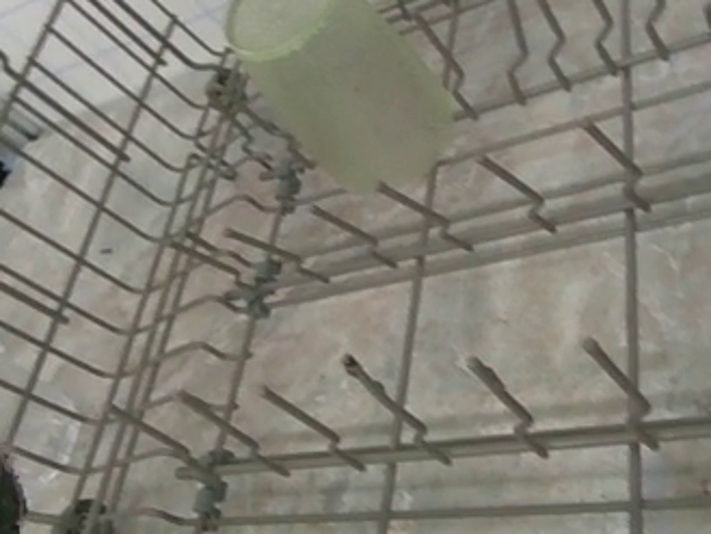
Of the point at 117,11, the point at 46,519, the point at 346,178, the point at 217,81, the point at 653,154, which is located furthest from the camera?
the point at 117,11

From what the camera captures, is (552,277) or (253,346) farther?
(253,346)

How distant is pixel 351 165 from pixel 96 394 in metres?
0.27

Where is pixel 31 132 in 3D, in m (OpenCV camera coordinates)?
(-0.357, -0.149, 0.944)

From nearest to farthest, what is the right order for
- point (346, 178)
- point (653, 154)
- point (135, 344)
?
point (653, 154)
point (346, 178)
point (135, 344)

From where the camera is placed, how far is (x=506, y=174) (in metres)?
0.44

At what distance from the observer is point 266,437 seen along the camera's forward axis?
473 mm

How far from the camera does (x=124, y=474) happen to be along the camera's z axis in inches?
20.50

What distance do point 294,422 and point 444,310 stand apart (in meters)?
0.10

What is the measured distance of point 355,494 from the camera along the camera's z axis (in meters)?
0.42

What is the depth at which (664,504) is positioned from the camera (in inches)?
12.75

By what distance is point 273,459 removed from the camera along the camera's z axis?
446mm

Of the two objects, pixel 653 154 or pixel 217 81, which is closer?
pixel 653 154

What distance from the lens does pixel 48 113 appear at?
913 mm

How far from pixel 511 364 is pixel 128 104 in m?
0.54

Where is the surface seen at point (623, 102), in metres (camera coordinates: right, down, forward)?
(0.140, -0.085, 0.427)

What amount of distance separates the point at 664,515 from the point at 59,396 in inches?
17.25

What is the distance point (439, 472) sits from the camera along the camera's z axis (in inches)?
15.55

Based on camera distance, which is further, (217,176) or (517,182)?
(217,176)

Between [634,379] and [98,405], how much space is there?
371 millimetres

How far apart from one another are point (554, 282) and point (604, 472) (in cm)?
9.8

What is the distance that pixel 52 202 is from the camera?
2.615 feet

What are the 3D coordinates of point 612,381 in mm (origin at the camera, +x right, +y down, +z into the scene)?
(111, 49, 365)
